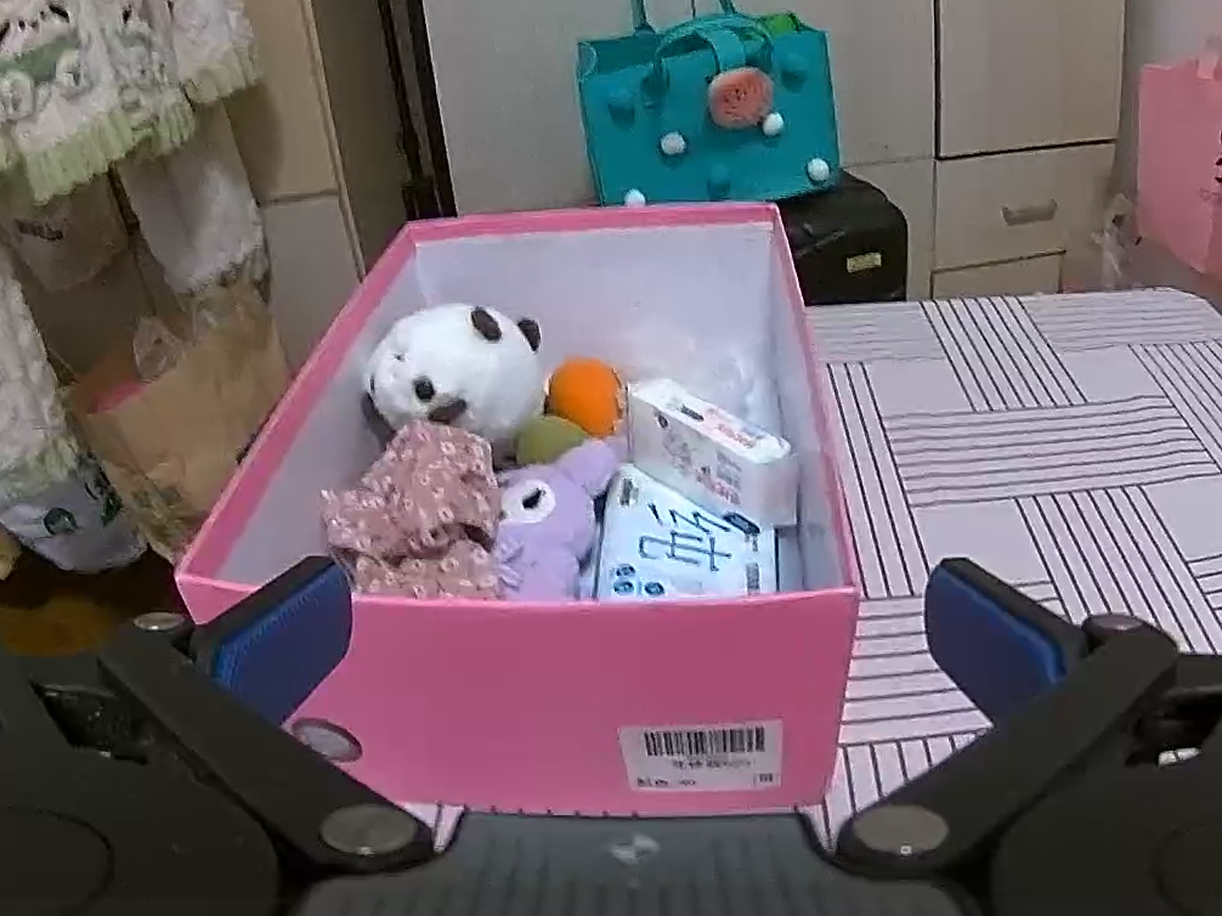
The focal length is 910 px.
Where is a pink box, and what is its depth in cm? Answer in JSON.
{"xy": [572, 676], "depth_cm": 24.9}
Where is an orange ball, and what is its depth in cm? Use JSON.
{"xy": [587, 394], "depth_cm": 47.1}
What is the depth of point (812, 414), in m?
0.32
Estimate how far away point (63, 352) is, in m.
1.28
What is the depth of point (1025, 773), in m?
0.06
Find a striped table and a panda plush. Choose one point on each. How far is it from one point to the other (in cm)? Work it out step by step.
Striped table: pixel (1107, 457), depth ≈ 43.1 cm
Panda plush: pixel (457, 372), depth ≈ 39.6 cm
Offset in the image plane ≈ 33.1 cm
Depth offset = 43.1 - 39.6 = 3.5 cm
Total distance = √(offset in the image plane² + depth offset²) = √(33.1² + 3.5²) = 33.3 cm
